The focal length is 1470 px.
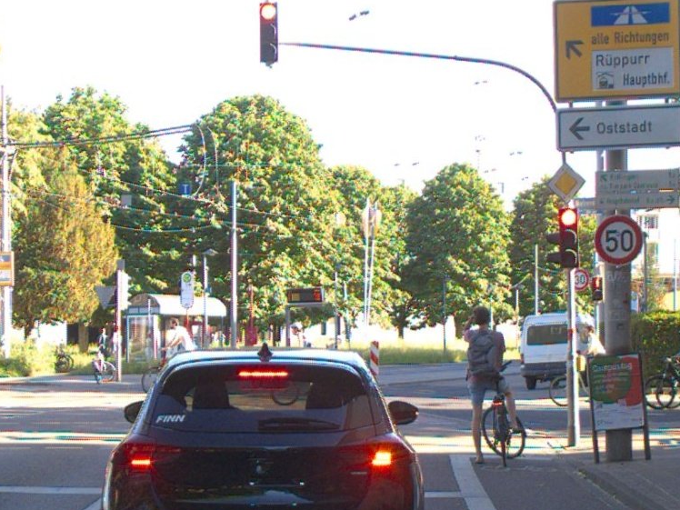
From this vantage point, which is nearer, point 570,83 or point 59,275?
point 570,83

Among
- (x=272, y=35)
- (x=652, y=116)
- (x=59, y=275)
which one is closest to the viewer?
(x=652, y=116)

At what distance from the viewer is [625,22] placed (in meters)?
18.0

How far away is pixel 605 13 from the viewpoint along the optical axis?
18.1 m

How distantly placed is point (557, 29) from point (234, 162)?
186 feet

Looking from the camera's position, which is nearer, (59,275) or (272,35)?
(272,35)

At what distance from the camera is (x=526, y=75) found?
59.3ft

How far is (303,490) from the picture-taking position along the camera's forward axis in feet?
23.9

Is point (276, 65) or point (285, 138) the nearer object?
point (276, 65)

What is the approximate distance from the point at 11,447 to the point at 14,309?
150 ft

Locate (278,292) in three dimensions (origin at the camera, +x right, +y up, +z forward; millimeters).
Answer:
(-3193, -1858, 76507)

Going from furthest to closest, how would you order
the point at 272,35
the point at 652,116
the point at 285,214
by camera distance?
the point at 285,214 → the point at 272,35 → the point at 652,116

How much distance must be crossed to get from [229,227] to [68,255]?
13262mm

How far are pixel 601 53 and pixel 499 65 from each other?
3.30 metres

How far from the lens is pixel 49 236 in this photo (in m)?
64.1

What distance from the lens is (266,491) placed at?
712cm

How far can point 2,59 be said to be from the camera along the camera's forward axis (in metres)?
62.4

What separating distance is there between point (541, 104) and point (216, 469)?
1163 cm

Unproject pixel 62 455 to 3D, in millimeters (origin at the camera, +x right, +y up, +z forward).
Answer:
(-3497, -2405, 18337)

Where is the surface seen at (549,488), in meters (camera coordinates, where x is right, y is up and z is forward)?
(2.14, -2.28, 14.92)

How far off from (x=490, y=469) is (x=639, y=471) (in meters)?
2.10

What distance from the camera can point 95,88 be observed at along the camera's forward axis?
77.4 metres

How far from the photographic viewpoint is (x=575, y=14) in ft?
59.5
